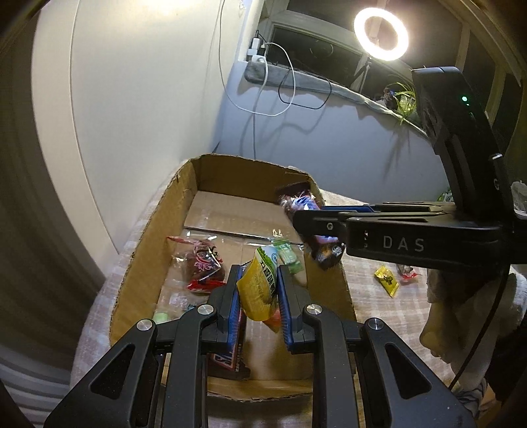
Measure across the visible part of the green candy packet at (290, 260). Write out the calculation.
Physical size: about 4.6 cm
Edge pixels: (279, 240), (297, 273)
Size in the image = sqrt((297 - 279)^2 + (273 - 240)^2) = 38 px
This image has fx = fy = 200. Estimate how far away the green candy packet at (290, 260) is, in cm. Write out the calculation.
Depth = focal length * physical size / size in the image = 200 * 4.6 / 38 = 24.2 cm
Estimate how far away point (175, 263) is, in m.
0.20
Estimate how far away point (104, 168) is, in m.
0.15
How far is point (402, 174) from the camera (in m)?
0.74
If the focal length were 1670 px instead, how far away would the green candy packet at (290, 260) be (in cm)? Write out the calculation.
Depth = focal length * physical size / size in the image = 1670 * 4.6 / 38 = 202.2 cm
